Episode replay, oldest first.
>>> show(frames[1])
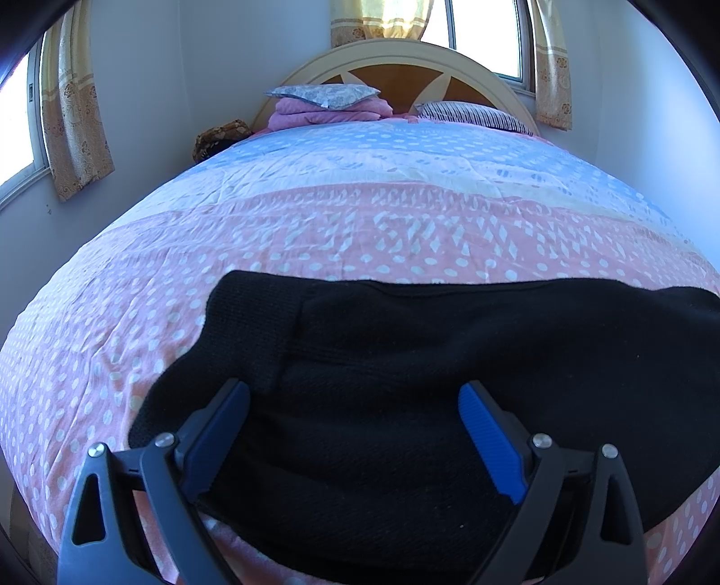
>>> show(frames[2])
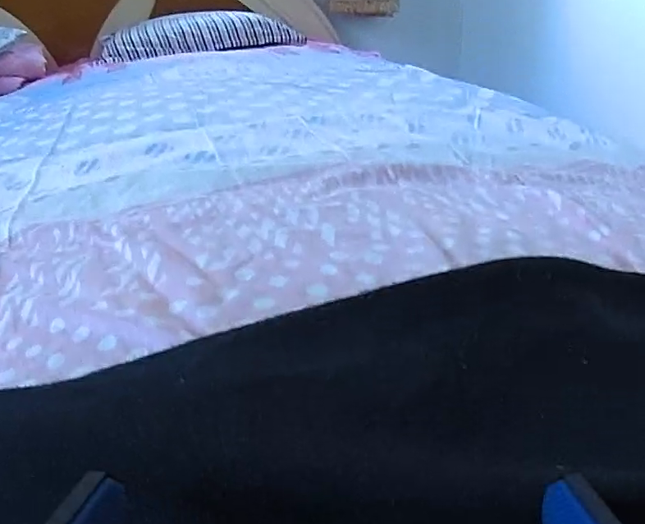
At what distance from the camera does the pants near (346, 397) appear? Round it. 15 centimeters
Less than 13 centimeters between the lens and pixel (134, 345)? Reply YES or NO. NO
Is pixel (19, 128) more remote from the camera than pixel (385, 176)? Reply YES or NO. YES
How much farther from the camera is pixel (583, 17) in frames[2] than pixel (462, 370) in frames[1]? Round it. 133 centimeters
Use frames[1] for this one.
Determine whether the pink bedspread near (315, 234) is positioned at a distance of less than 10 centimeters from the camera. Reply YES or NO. NO
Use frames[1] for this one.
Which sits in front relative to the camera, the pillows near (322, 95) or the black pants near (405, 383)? The black pants
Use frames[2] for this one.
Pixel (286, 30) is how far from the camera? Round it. 141 centimeters
